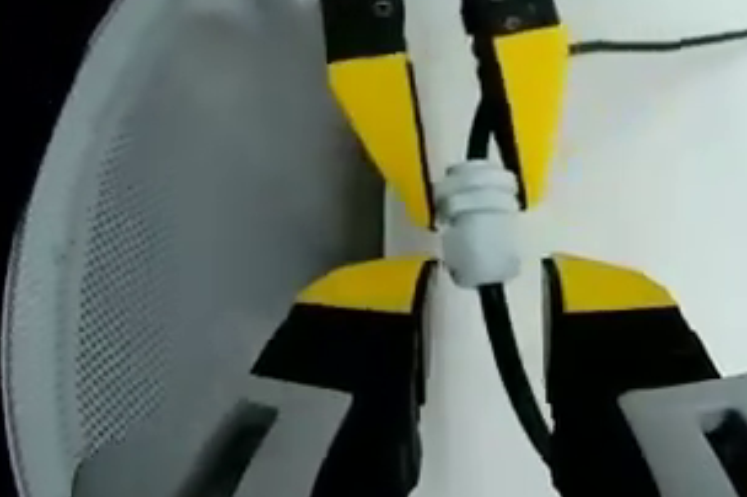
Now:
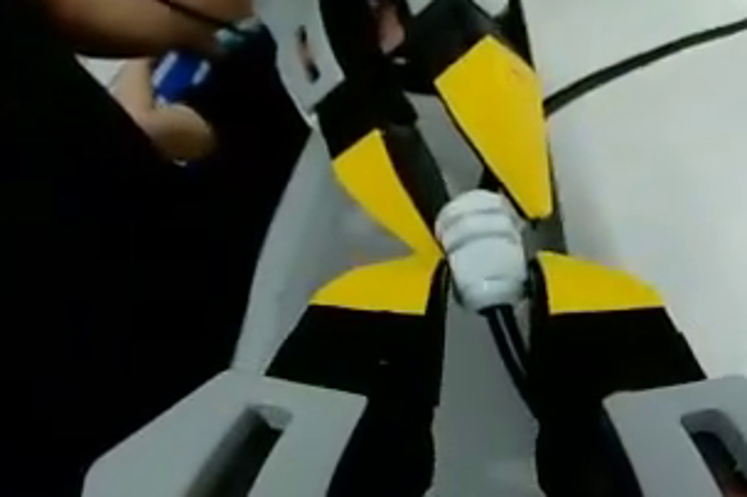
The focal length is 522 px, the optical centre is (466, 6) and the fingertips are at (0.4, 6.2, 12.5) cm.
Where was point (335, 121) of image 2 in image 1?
[341, 14]
